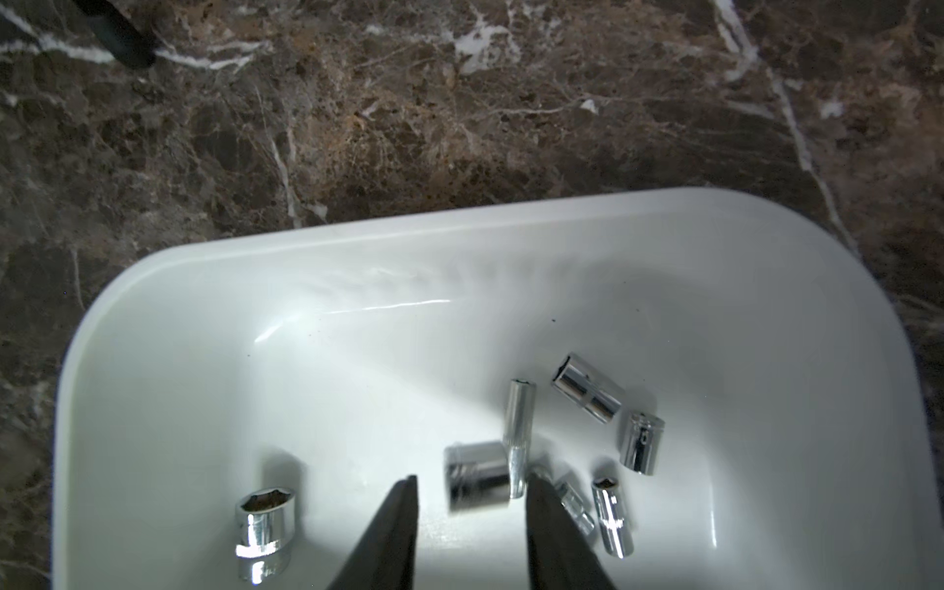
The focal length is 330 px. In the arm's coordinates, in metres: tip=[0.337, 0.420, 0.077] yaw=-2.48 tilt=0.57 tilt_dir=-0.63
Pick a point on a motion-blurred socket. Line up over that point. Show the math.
Motion-blurred socket: at (475, 459)
Going straight down, the gripper lands at: (490, 433)
Gap right in the picture ≈ -0.007 m
Gap up in the picture ≈ -0.011 m
Picture right, in the arm's axes = (cos(yaw), sin(yaw)) = (cos(-2.48), sin(-2.48)) = (-0.789, -0.614)
Picture up, in the arm's axes = (-sin(yaw), cos(yaw)) = (0.614, -0.789)
Move = gap right * picture right + gap up * picture up = -0.007 * (-0.789, -0.614) + (-0.011) * (0.614, -0.789) = (-0.001, 0.013) m
Target = tip + move = (0.337, 0.420) + (-0.001, 0.013) = (0.336, 0.433) m
Length of the move = sqrt((-0.001)^2 + 0.013^2) = 0.013 m
Lined up before moving (within 0.02 m)? 0.013 < 0.02, so yes
